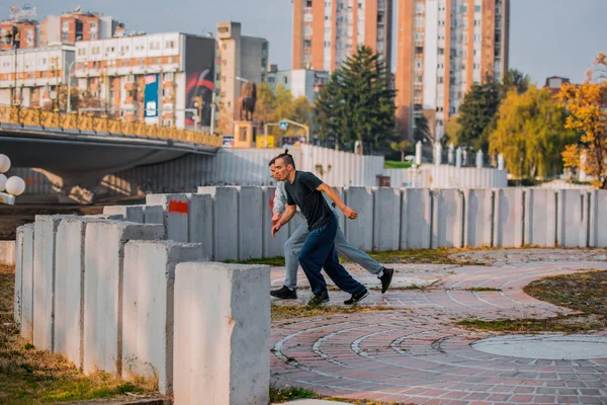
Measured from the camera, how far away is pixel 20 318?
1062 cm

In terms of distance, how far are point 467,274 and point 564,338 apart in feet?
20.9

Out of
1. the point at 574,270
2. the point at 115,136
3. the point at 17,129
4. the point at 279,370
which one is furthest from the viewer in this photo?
the point at 115,136

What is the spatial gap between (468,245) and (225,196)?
19.0 ft

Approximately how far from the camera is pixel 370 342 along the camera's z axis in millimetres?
8656

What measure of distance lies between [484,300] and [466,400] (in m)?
5.88

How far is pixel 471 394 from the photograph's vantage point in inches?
255

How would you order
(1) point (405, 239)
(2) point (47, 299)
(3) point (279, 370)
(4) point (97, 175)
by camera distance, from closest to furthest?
(3) point (279, 370) < (2) point (47, 299) < (1) point (405, 239) < (4) point (97, 175)

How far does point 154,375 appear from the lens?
23.0ft

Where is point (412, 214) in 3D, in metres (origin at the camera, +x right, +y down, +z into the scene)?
(2.19, 0.23, 20.20)

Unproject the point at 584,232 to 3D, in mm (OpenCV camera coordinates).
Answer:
(5942, 632, 21203)

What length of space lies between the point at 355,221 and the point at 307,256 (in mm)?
8435

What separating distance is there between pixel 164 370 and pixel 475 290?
7.14 metres

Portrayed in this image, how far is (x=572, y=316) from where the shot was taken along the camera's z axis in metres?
10.5

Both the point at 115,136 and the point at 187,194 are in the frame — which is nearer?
the point at 187,194

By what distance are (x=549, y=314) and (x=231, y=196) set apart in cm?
800

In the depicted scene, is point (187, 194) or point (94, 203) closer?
point (187, 194)

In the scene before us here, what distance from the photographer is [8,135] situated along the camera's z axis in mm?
45750

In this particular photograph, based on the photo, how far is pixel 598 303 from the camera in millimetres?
11633

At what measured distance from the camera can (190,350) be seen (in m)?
6.43

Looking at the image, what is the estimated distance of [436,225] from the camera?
66.8 feet

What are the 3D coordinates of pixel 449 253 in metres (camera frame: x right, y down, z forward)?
(2.81, 0.98, 19.28)

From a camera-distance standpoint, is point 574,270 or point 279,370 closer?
point 279,370
